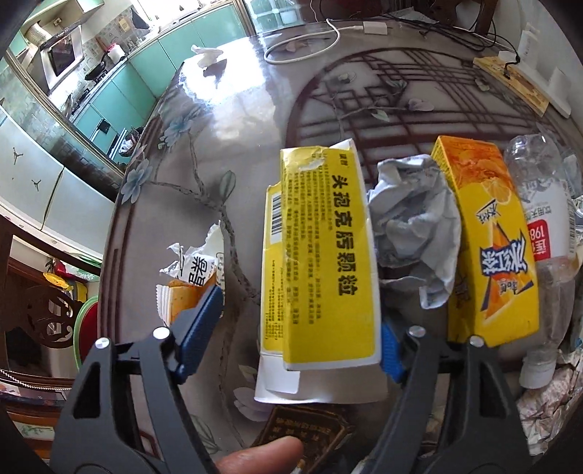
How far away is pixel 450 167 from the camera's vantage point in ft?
0.350

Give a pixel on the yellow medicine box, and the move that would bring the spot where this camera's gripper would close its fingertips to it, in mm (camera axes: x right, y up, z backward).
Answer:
(321,262), offset (13, 21, 40)

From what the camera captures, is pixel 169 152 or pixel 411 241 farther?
pixel 169 152

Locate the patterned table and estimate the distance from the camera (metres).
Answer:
(226, 109), 0.238 metres

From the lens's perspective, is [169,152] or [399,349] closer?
[399,349]

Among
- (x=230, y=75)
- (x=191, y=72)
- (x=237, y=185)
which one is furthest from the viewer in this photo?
(x=191, y=72)

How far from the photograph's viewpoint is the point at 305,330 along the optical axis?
0.259 ft

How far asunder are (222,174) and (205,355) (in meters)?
0.151

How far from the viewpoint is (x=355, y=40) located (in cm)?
26.4

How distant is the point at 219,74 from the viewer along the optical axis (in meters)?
0.297

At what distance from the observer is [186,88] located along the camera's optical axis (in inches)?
12.15

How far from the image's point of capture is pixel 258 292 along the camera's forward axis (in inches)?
5.65

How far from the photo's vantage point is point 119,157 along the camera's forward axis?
1.299 meters

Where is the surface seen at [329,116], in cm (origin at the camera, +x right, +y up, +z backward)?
(3.8, 10.7, -19.3)

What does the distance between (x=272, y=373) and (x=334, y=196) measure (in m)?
0.097

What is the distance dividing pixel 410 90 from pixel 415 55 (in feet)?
0.404

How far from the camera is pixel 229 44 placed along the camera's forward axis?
1.218ft

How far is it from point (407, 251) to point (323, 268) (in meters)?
0.037

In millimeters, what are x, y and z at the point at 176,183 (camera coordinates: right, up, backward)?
(-117, 46, -205)
